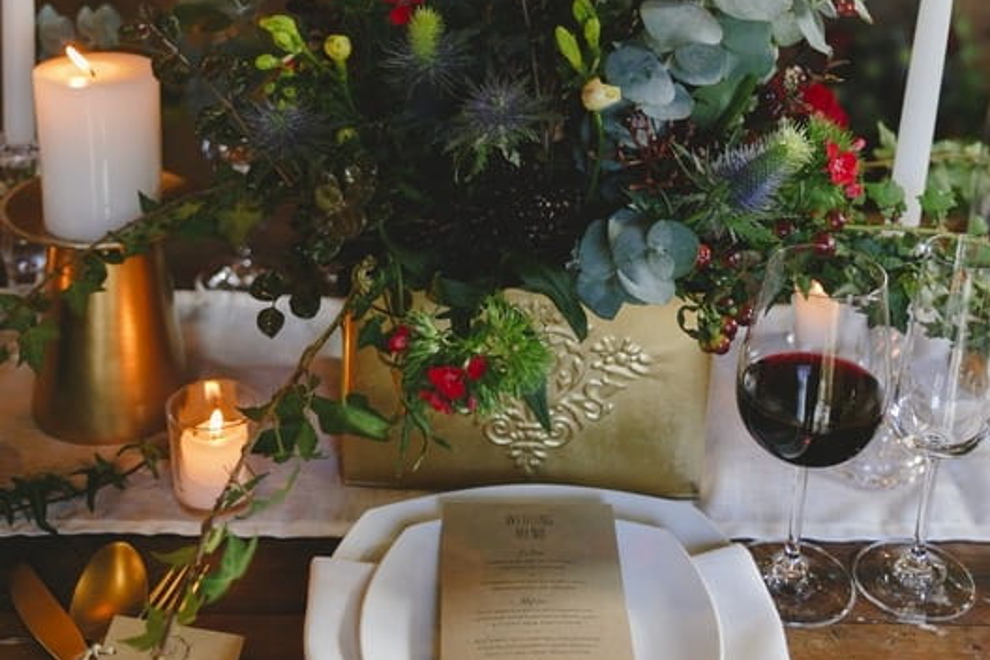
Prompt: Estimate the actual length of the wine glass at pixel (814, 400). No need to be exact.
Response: 0.22 m

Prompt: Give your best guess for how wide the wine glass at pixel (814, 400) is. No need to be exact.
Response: 0.08 m

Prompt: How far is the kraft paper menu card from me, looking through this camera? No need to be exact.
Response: 1.13 m

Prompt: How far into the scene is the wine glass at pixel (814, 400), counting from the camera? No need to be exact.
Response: 1.20 m

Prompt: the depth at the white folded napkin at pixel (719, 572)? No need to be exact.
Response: 1.19 m

